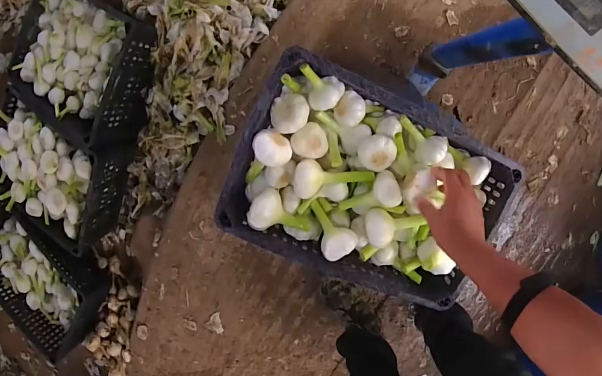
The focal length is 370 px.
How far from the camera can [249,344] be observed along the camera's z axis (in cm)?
103.3

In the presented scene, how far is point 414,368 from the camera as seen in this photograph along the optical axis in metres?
1.038

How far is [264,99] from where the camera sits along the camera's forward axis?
0.535 m

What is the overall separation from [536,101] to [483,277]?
0.687m

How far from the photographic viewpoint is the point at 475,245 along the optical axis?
1.399 feet

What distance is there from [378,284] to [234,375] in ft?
2.369

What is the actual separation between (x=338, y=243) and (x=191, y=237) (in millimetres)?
493

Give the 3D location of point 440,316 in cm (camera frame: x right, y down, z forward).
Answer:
(35.1, 34.9, 90.0)

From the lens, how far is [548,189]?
89.7cm

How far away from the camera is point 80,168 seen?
2.734ft

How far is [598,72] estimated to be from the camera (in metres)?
0.240

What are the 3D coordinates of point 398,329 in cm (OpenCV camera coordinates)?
(26.3, 41.5, 100.3)

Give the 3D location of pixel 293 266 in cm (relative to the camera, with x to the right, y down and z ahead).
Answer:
(-2.7, 20.4, 96.7)

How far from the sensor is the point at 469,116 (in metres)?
0.839

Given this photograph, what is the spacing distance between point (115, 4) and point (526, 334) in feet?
4.019

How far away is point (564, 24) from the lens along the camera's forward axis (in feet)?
0.746

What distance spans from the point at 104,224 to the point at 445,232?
99.2 cm
